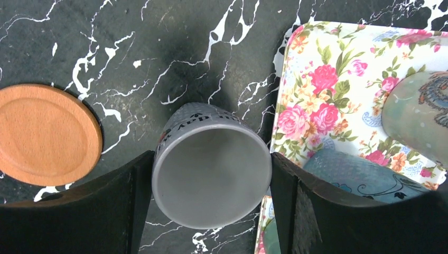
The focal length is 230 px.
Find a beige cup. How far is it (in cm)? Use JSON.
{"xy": [417, 119], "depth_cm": 19.1}
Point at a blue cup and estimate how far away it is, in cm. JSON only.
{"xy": [364, 174], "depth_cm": 17.1}
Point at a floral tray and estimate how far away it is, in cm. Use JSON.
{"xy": [327, 84], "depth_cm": 21.2}
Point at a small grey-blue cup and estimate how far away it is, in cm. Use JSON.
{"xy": [211, 164], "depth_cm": 17.4}
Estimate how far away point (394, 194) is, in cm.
14.4
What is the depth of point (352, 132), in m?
0.235
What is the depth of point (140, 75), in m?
0.187
